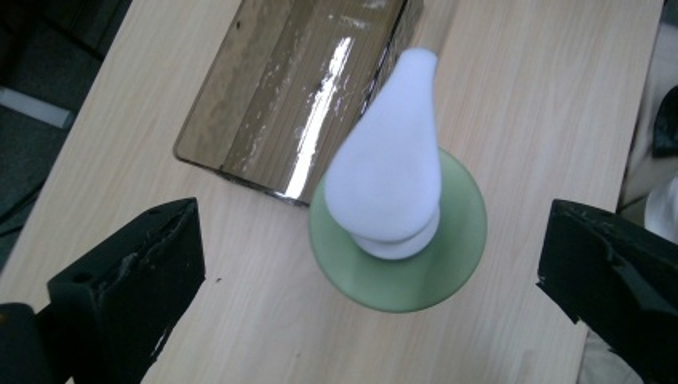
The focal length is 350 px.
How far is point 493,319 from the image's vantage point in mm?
299

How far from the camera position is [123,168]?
411 millimetres

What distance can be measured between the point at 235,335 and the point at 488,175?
0.953 feet

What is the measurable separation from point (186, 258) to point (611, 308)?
0.301 feet

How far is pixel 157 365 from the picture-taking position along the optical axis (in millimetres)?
351

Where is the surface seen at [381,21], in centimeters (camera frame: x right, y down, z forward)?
(4.6, -18.8, 38.1)

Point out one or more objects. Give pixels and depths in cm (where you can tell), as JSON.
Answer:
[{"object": "white pump", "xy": [387, 172], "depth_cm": 8.9}, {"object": "brown basket", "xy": [272, 88], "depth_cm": 39.0}, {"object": "bottle", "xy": [400, 240]}, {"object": "wood table", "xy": [528, 120], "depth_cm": 32.9}]

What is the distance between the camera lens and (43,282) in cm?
39.8

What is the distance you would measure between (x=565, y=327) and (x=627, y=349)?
27.0cm

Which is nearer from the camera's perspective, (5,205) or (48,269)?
(48,269)

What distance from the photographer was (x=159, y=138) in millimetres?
410

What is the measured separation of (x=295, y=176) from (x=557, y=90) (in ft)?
0.883

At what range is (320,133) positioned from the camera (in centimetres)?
36.7

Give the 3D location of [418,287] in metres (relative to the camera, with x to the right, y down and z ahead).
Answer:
(0.033, 0.040, 0.146)

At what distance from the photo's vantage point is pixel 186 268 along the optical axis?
0.265 ft

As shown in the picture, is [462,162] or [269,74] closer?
[462,162]

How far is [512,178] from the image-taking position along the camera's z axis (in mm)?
320

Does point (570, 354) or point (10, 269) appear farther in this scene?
point (10, 269)
